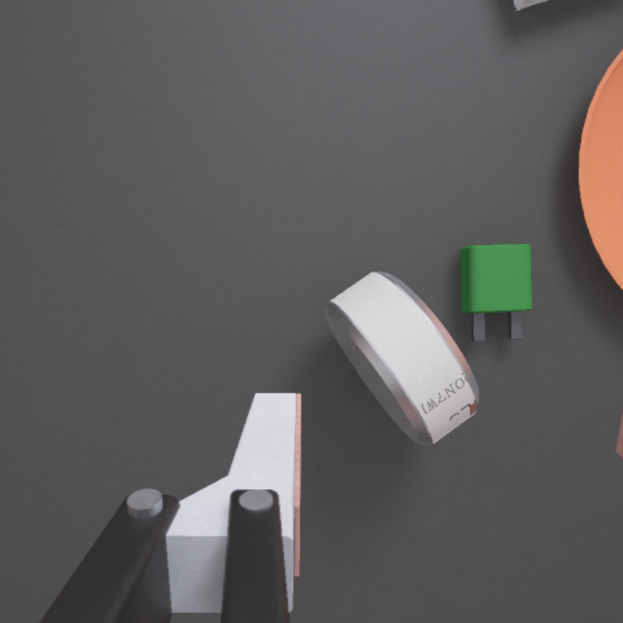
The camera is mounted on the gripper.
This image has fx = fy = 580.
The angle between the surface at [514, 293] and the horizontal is 0°.
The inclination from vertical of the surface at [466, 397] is 56°.
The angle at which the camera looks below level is 82°.
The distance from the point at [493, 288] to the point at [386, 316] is 3.7 in.
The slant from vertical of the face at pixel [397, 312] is 53°.
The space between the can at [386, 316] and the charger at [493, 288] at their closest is 1.1 in.
